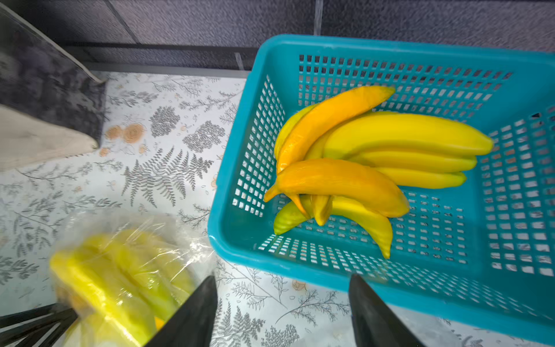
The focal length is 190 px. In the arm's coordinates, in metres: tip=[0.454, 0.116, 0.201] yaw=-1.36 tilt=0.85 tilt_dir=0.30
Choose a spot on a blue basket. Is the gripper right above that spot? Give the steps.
Blue basket: at (390, 48)
Going straight down, the gripper lands at: (290, 273)
Error right in the picture ≈ 0.124 m
Error up in the picture ≈ 0.232 m
Picture right, in the arm's axes = (cos(yaw), sin(yaw)) = (cos(-1.36), sin(-1.36)) = (0.209, -0.978)
Picture up, in the arm's axes = (-sin(yaw), cos(yaw)) = (0.978, 0.209)
Move = error right × picture right + error up × picture up = 0.124 × (0.209, -0.978) + 0.232 × (0.978, 0.209) = (0.253, -0.073) m
New position = tip + move = (0.454, 0.116) + (0.253, -0.073) = (0.707, 0.043) m
Length of the move = √(0.253² + (-0.073)²) = 0.263 m
Lined up (within 0.02 m)? 0.263 ≥ 0.02, so no
